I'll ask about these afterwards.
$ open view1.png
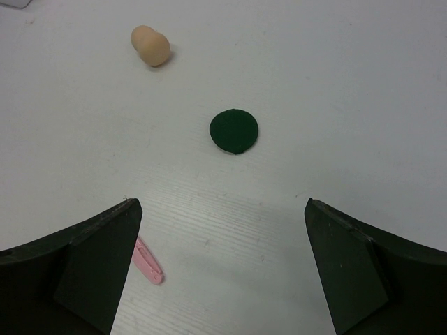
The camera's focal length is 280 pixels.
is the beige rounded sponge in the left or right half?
Left.
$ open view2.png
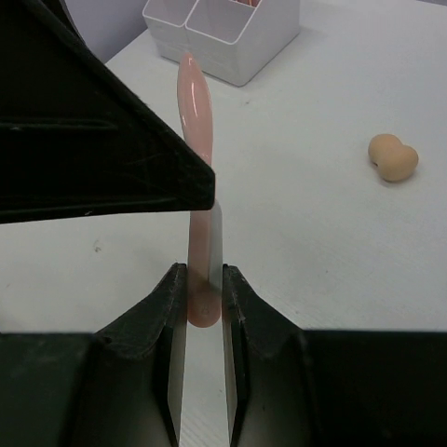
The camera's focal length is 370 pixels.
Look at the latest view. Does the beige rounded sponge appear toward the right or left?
Right.
